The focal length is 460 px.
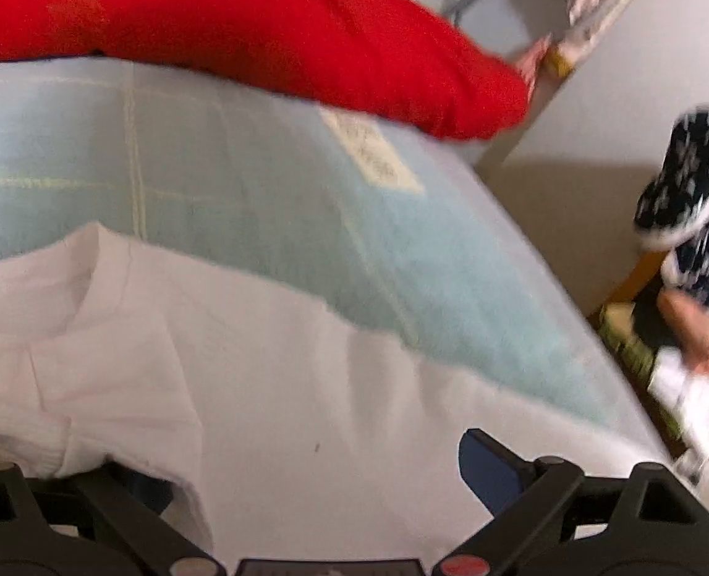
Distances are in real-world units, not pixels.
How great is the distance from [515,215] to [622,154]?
474mm

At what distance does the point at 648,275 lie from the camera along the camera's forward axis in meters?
0.87

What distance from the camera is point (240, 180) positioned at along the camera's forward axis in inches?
11.53

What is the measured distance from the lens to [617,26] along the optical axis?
122.6 centimetres

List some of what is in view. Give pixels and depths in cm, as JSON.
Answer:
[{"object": "long red pillow", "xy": [211, 14], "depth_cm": 34.7}, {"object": "light blue checked bed cover", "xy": [261, 199], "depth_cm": 28.8}]

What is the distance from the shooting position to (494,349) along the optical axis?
1.000ft

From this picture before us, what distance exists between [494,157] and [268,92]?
145.2 centimetres

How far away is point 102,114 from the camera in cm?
26.9

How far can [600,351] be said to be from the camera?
41.3cm

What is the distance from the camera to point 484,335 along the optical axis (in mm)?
311

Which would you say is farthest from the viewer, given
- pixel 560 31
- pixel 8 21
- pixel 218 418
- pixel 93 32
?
pixel 560 31

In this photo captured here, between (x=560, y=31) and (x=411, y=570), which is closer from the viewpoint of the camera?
(x=411, y=570)

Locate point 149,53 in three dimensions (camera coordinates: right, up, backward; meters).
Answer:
(-0.178, 0.214, -0.344)

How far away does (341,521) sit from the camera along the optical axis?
0.15m

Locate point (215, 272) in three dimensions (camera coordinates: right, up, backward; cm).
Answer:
(-6.3, 0.7, -20.3)

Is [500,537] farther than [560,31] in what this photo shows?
No

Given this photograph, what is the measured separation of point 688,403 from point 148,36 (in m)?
0.98
